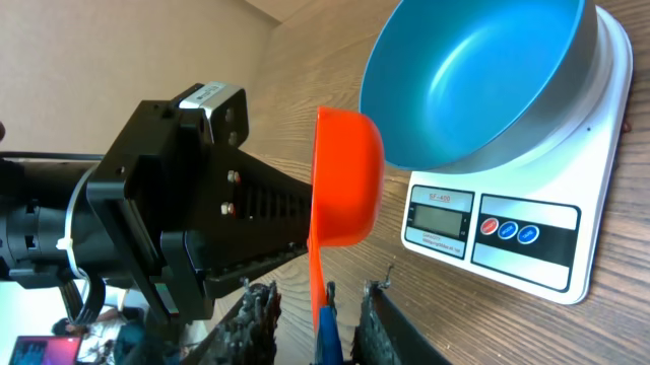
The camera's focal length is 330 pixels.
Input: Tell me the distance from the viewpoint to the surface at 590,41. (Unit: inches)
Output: That's 6.8 in.
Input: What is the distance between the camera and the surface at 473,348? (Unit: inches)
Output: The camera is 10.0 in from the surface at 473,348.
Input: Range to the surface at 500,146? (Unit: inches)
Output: Close to 7.4 in.
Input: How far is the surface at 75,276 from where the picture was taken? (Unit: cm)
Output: It's about 14.5 cm away.
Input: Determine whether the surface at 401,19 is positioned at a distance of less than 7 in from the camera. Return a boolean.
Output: false
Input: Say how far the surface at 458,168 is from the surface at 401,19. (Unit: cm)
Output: Estimated: 15.1 cm.
